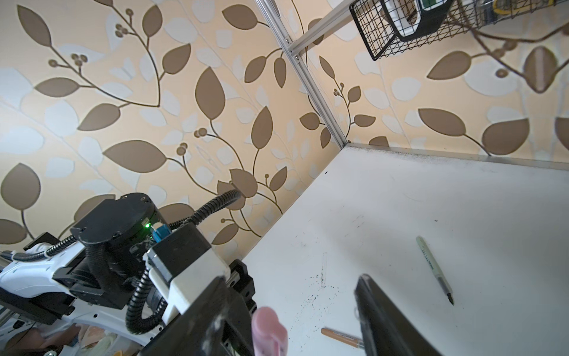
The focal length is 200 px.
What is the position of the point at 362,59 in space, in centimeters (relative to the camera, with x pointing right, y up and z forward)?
(20.8, 30.1, 56.1)

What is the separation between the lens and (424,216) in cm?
44.6

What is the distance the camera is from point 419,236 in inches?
16.58

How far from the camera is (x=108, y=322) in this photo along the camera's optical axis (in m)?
0.385

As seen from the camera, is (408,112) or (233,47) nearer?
(408,112)

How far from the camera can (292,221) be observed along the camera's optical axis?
2.411 feet

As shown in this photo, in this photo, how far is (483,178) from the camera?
16.76 inches

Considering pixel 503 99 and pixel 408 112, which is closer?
pixel 503 99

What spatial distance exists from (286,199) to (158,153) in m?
0.507

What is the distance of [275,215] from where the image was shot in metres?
0.874

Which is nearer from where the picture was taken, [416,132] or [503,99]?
[503,99]

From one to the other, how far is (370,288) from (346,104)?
0.735 meters

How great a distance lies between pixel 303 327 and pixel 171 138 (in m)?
0.631

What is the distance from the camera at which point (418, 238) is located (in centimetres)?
41.8

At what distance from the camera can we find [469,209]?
0.401m

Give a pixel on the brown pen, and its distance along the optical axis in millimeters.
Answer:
(337,334), 391 millimeters

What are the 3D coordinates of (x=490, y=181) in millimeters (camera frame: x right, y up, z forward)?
(417, -15, 412)

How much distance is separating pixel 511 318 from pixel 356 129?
629 mm
